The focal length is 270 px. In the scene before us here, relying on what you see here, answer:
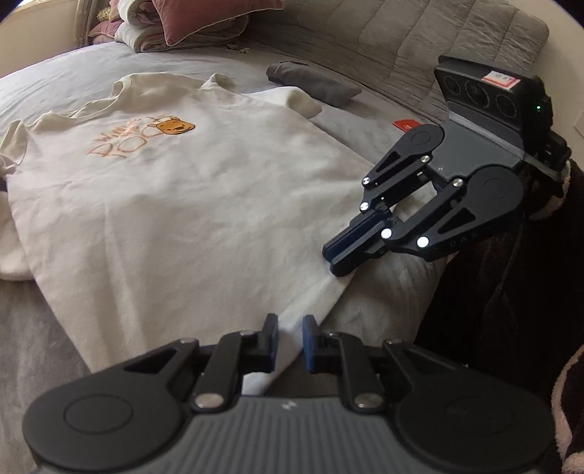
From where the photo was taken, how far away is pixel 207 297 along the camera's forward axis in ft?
0.527

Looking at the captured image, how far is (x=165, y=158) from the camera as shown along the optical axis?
247 mm

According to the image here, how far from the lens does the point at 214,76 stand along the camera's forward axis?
1.229 ft

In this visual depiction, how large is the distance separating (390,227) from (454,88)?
11.9 centimetres

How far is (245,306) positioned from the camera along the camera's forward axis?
16.6 centimetres

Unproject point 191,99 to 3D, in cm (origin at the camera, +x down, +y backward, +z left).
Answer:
(-24.1, -34.9, 15.0)

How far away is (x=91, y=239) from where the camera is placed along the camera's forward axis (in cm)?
14.6

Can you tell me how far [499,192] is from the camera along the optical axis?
128 millimetres

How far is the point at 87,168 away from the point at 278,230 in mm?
205

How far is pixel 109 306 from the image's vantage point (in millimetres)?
129

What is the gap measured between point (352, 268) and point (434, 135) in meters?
0.128

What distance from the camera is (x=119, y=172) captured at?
21.2 centimetres

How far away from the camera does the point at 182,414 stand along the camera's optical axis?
5.3cm

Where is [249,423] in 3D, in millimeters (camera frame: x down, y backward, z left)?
(37, -52, 9)

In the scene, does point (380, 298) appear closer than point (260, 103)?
Yes

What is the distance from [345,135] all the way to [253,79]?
1.020ft

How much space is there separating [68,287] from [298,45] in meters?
1.109

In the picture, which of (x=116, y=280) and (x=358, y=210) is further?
(x=358, y=210)

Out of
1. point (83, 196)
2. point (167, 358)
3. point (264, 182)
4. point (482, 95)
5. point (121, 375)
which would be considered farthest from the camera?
point (264, 182)

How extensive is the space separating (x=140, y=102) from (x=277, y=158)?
0.802 ft

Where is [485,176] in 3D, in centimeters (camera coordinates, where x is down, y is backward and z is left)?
(-5.3, -14.0, -12.9)

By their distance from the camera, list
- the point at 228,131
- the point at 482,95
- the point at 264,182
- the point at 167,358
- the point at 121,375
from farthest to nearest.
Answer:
1. the point at 228,131
2. the point at 264,182
3. the point at 482,95
4. the point at 167,358
5. the point at 121,375

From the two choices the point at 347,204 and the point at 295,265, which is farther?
the point at 347,204
